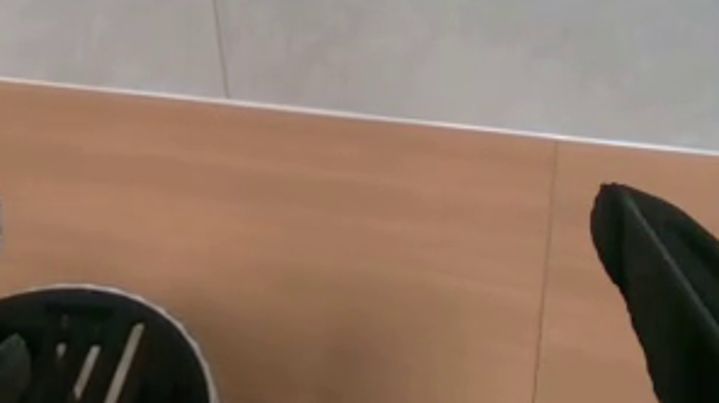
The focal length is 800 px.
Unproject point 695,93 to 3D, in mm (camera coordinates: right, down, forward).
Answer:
(268, -87, 693)

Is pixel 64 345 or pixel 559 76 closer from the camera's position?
pixel 64 345

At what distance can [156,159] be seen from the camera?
75.1 centimetres

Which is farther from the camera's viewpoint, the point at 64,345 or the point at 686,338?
the point at 64,345

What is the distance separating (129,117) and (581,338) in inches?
19.29

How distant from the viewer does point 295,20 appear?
2.359ft

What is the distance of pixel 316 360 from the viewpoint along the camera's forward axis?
0.563m

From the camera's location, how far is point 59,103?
0.829 meters

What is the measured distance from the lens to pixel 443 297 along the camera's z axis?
0.609 metres

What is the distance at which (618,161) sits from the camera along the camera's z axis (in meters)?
0.728

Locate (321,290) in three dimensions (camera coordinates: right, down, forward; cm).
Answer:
(-3.2, 6.9, 61.6)

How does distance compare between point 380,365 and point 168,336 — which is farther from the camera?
point 380,365

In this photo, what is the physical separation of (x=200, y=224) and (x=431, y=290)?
207 millimetres

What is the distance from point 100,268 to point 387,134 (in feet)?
0.975

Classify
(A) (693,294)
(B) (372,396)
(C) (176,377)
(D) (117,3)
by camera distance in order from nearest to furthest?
(A) (693,294) < (C) (176,377) < (B) (372,396) < (D) (117,3)

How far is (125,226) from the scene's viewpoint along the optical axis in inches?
26.65

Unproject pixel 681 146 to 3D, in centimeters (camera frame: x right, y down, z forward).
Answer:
(27.1, -4.6, 72.9)

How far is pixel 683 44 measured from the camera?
0.667 metres

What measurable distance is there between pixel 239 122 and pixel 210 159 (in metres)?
0.060

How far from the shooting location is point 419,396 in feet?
1.770

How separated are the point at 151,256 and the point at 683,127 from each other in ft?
1.517

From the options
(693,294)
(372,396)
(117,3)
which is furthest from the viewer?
(117,3)

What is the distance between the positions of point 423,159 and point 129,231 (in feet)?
0.896
